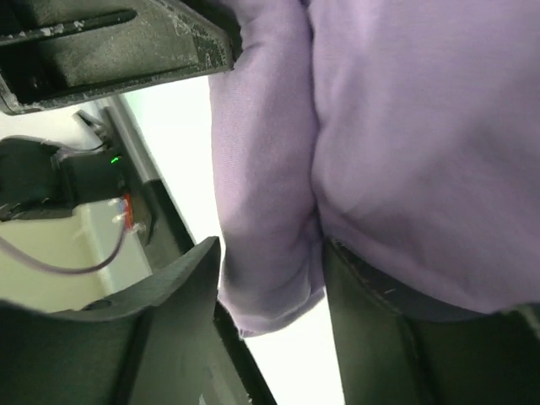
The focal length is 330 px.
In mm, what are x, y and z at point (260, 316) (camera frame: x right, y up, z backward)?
(-6, -51, -150)

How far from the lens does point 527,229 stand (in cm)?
9.6

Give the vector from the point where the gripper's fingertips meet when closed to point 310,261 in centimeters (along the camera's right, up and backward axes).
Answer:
(1.8, -1.0, -0.6)

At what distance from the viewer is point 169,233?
358 millimetres

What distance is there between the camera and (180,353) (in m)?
0.089

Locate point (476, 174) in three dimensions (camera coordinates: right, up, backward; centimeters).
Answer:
(6.5, 1.0, -10.5)

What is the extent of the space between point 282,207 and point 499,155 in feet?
0.261

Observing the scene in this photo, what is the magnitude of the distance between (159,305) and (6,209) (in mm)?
356

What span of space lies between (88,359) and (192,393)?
0.061 meters

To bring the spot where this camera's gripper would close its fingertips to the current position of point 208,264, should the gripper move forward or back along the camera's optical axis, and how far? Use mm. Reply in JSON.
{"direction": "back", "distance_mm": 25}

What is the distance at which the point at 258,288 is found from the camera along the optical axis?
0.479ft

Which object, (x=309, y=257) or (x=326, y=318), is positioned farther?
(x=326, y=318)

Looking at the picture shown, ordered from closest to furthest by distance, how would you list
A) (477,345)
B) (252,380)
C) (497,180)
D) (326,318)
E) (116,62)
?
1. (477,345)
2. (497,180)
3. (116,62)
4. (326,318)
5. (252,380)

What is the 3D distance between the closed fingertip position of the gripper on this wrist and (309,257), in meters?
0.020

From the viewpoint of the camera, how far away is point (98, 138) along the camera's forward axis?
1.511 ft

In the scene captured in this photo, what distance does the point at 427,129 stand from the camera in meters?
0.115

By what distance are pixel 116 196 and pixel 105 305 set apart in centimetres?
38.3

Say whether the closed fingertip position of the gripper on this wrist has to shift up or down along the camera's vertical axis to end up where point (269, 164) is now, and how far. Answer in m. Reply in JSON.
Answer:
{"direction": "up", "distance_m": 0.034}

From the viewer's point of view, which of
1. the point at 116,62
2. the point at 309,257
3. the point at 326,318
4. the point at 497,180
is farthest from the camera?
the point at 326,318

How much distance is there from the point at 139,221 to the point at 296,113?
0.337 m

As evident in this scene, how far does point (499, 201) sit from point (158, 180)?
0.328 meters

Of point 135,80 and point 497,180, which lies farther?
point 135,80

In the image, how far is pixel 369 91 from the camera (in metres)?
0.124

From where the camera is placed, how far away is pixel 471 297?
11.2 centimetres

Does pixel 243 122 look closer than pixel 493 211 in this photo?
No

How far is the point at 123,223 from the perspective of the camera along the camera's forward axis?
1.618 ft

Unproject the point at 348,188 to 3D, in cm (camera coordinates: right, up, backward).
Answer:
(3.1, 0.7, -13.7)
